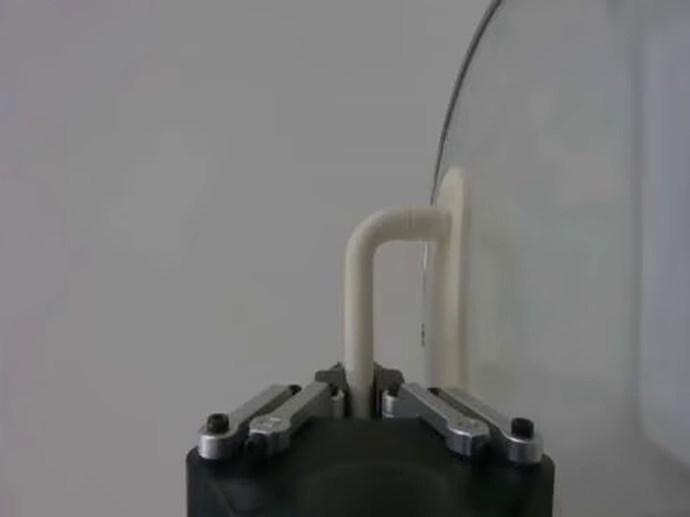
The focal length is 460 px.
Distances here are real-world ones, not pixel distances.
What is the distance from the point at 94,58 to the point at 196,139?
16.0 centimetres

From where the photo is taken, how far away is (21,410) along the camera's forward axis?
1.964 feet

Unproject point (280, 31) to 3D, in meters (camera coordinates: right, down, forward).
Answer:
(-0.078, -0.273, 0.554)

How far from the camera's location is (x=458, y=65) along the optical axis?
554mm

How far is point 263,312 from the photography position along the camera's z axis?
1.905 ft

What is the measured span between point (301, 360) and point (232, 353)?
0.088 m

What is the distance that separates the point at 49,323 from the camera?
1.931 ft

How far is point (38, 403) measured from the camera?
59.7 centimetres

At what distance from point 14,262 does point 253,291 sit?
1.026 ft

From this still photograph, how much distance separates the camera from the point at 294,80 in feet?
1.831

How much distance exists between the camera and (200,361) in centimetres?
58.7

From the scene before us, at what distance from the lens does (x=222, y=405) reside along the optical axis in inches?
23.21

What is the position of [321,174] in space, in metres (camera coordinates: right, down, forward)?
(-0.030, -0.102, 0.567)

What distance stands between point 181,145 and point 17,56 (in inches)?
9.12

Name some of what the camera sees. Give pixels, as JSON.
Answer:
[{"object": "round glass lid", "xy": [562, 211]}]
